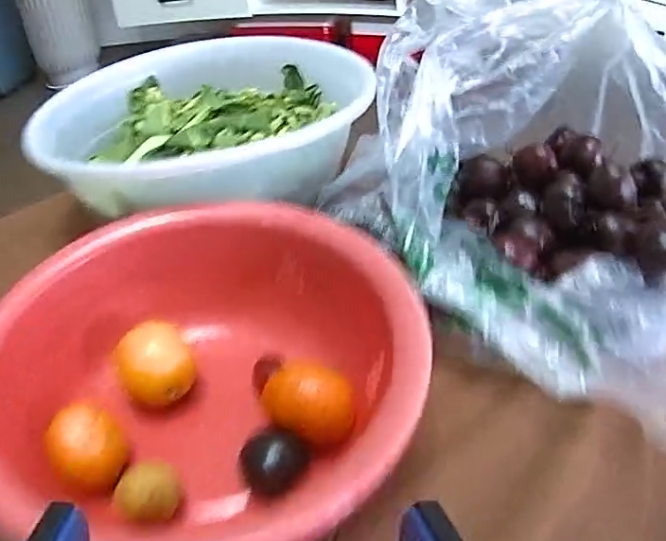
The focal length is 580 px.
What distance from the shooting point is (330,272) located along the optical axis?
0.895 feet

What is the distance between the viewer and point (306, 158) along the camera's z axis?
12.81 inches

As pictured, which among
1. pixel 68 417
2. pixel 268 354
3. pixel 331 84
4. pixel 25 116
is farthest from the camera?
pixel 25 116

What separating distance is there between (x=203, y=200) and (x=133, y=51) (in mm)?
2267

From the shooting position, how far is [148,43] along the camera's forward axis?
7.339ft

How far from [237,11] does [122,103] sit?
157.4 cm

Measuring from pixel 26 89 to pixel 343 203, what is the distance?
2.375 metres

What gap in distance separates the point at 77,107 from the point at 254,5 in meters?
1.624

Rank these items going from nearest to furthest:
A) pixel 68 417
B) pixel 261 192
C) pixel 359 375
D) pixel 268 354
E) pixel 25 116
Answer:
pixel 68 417 < pixel 359 375 < pixel 268 354 < pixel 261 192 < pixel 25 116

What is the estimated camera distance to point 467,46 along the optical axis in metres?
0.291

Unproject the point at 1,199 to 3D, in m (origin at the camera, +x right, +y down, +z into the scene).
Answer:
(-0.916, -0.231, 1.436)

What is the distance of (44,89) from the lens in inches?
83.50

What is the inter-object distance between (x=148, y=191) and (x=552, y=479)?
24.7 centimetres

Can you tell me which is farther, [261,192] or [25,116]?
[25,116]

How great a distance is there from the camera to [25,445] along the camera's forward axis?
0.207m

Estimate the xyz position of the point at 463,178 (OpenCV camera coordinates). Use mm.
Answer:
(80, -58, 348)

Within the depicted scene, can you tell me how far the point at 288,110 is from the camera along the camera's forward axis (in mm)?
414

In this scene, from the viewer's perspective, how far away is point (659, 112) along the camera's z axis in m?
0.303

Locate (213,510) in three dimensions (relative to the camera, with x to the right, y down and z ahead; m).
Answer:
(-0.048, 0.099, 0.221)

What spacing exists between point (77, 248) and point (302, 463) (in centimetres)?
15.7

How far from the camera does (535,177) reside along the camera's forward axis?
1.076ft

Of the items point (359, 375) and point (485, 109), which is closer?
point (359, 375)

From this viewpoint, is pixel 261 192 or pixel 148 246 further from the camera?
pixel 261 192
